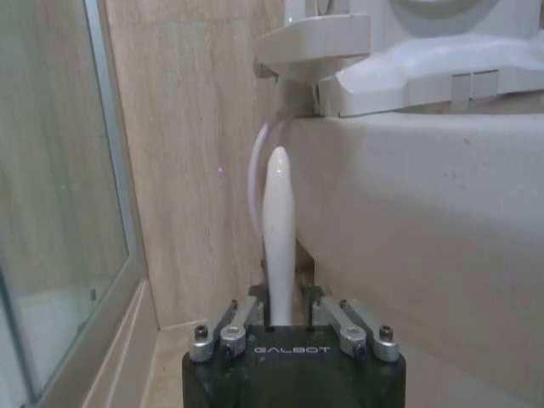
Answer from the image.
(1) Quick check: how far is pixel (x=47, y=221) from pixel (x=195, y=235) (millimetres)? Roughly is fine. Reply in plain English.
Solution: Straight line: 262 mm.
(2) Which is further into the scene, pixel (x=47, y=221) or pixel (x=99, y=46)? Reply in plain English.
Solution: Pixel (x=99, y=46) is the more distant one.
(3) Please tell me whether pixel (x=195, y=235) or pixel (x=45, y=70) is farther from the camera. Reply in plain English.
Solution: Pixel (x=195, y=235) is further.
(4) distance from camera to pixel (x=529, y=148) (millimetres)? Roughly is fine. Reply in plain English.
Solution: The camera is 176 mm from pixel (x=529, y=148).
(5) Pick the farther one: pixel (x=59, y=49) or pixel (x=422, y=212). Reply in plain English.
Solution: That's pixel (x=59, y=49).
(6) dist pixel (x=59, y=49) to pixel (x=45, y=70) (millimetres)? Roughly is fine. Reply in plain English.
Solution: approx 52 mm
